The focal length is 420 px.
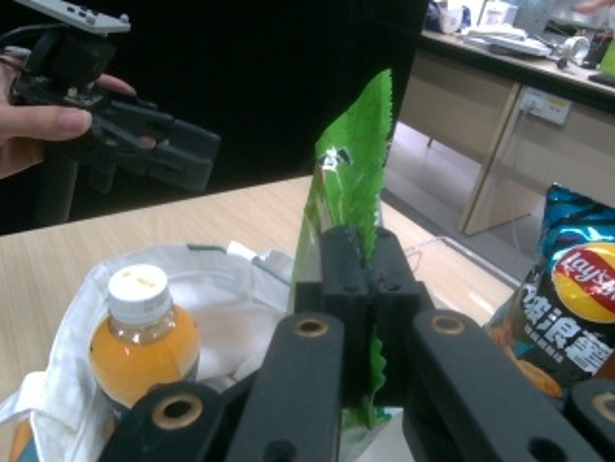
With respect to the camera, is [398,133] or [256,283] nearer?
[256,283]

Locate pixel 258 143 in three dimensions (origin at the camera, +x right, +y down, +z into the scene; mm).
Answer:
(-170, -305, 1467)

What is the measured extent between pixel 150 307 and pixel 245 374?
0.159 metres

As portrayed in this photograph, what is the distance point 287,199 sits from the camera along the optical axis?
25.51 inches

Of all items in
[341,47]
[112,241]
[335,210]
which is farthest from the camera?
[341,47]

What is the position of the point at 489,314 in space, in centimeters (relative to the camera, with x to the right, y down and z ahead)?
(21.4, 9.8, 48.5)

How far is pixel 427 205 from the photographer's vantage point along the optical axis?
1.984 metres

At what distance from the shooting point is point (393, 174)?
2.226 meters

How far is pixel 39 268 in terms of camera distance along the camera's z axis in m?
0.456

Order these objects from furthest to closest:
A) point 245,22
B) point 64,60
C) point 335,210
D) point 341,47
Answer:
point 341,47 → point 245,22 → point 64,60 → point 335,210

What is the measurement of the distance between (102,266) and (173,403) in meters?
0.300

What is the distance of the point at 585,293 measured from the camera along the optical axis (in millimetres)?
291

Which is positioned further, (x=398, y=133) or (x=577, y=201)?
(x=398, y=133)

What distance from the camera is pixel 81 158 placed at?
0.287 meters

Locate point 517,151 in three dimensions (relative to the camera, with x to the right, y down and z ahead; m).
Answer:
(0.794, -0.301, 1.555)

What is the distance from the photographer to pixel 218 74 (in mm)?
1261

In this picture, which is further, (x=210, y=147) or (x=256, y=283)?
(x=210, y=147)

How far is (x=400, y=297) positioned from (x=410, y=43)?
1393 millimetres

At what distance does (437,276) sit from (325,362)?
50.6cm

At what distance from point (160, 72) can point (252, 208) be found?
0.755m

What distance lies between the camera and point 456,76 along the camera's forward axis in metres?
1.670

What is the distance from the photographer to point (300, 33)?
1.360 meters

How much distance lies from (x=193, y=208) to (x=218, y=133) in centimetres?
82.2
